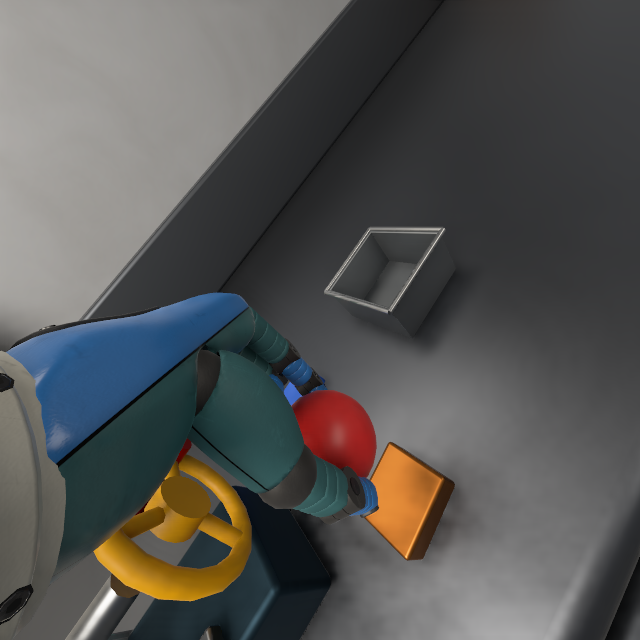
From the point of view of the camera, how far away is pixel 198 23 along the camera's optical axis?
1.01 metres

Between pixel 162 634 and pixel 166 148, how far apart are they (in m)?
1.32

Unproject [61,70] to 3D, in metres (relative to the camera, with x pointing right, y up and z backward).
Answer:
(-0.808, 0.780, -0.849)

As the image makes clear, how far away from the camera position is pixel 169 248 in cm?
64.4

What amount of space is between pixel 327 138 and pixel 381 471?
0.88m

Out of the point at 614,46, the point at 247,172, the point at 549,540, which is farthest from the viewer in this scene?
the point at 247,172

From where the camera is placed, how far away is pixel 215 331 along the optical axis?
0.308 feet

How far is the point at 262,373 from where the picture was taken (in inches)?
3.56

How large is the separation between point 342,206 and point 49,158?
101.8 cm

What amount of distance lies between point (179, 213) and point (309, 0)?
52.18 inches

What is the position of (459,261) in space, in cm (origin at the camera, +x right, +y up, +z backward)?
(16.4, 6.9, -31.9)

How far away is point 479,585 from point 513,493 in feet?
0.20

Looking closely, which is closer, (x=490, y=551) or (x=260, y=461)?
(x=260, y=461)

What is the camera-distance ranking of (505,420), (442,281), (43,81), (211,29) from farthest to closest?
(211,29), (43,81), (442,281), (505,420)

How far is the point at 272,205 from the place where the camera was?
760 mm

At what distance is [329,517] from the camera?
11.1 cm

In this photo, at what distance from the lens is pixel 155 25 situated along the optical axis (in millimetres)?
943

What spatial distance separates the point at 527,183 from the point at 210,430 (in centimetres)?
41.4

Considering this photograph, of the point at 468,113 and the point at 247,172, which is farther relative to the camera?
the point at 247,172

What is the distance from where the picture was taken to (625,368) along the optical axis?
188 millimetres

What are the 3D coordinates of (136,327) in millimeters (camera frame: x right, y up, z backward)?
(-46, -2, -68)

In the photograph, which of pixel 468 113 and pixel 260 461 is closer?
pixel 260 461

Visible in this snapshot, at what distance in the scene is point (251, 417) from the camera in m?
0.08
